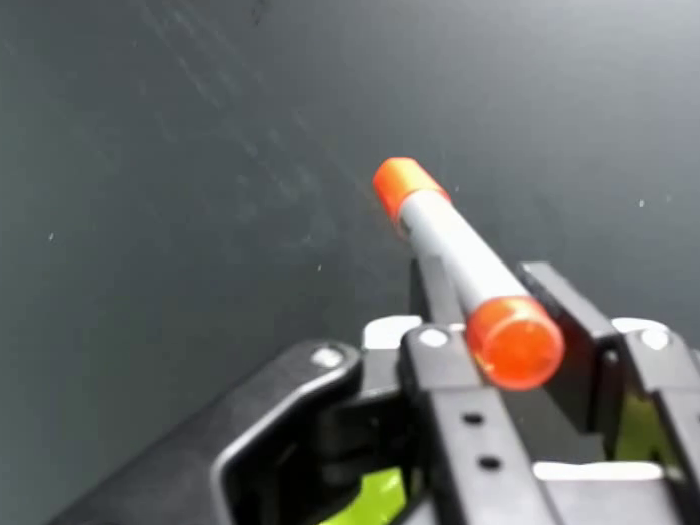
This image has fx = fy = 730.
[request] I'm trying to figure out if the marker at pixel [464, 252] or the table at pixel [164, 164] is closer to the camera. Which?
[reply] the marker
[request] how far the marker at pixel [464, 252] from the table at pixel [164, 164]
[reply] 327 millimetres
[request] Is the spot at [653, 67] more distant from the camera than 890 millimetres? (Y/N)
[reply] N
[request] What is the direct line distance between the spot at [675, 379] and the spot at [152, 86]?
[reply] 416 millimetres
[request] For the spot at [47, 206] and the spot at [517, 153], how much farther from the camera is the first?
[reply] 79 millimetres
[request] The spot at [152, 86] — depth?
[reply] 467 millimetres
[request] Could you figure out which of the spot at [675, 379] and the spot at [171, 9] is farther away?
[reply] the spot at [171, 9]
